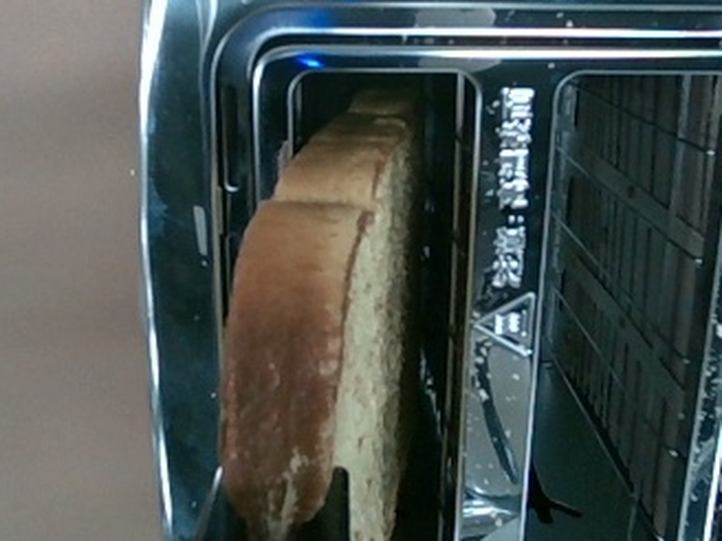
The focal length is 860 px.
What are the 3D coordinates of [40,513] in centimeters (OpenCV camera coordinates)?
(-15.2, 11.5, 41.1)

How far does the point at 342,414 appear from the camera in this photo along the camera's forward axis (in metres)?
0.146

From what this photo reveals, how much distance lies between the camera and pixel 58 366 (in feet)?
1.258

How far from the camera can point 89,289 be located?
1.215ft

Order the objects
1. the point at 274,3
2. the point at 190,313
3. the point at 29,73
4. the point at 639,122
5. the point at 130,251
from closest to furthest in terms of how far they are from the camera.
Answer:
the point at 274,3 → the point at 190,313 → the point at 639,122 → the point at 29,73 → the point at 130,251

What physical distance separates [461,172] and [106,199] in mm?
223

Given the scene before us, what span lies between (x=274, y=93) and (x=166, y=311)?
5.1 cm

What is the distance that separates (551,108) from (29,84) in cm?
24.7

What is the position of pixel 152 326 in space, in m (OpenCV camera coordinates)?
(-0.043, 0.011, 0.178)

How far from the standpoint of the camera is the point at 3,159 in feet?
1.143

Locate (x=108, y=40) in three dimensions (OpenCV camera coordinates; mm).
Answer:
(-101, -92, 332)

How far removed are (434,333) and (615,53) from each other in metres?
0.073

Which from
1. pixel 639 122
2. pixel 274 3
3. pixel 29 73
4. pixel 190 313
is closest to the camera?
pixel 274 3

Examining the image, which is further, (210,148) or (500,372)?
(500,372)

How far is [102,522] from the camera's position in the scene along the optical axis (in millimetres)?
414

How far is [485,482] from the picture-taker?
197 millimetres

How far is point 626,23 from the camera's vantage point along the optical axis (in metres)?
0.159

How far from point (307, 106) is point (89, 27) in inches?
7.49

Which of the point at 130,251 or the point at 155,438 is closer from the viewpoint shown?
the point at 155,438

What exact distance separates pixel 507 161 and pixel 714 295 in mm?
55

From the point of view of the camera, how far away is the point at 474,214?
0.568 feet

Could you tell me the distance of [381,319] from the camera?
0.543 feet

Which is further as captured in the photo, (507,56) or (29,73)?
(29,73)
